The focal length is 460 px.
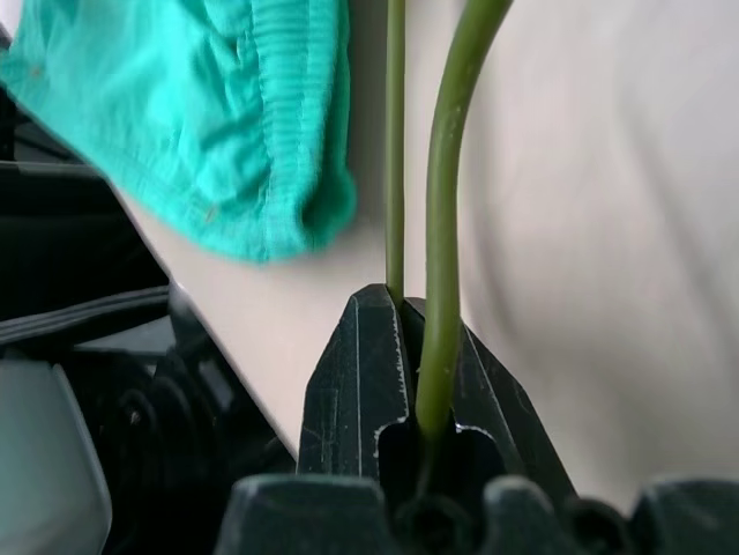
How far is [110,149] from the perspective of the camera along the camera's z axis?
0.708 ft

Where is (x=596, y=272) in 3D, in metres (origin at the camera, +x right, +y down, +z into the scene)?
(0.053, -0.001, 0.105)

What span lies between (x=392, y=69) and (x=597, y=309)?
0.072 metres

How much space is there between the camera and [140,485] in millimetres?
282

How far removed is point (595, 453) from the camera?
10.7 cm

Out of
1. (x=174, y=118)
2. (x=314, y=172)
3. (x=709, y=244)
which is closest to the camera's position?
(x=709, y=244)

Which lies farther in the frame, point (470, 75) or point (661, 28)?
point (661, 28)

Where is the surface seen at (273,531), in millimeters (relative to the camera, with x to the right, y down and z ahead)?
(-9, 25, 44)

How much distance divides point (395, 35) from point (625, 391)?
0.313 ft

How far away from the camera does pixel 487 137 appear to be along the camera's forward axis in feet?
0.388

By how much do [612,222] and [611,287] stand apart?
0.57 inches

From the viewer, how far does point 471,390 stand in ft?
0.212

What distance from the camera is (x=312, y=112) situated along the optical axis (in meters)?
0.130

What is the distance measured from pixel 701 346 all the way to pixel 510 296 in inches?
1.62

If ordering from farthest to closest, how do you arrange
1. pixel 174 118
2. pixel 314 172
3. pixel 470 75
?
pixel 174 118 > pixel 314 172 > pixel 470 75

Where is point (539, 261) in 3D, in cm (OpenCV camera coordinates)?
(4.3, -0.4, 11.3)

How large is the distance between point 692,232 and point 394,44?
0.246 feet

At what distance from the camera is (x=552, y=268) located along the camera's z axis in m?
0.111

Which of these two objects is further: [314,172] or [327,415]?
[314,172]

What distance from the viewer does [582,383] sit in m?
0.107

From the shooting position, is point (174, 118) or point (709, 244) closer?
point (709, 244)

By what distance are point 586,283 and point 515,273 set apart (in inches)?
0.67

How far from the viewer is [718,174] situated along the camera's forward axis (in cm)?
8.9
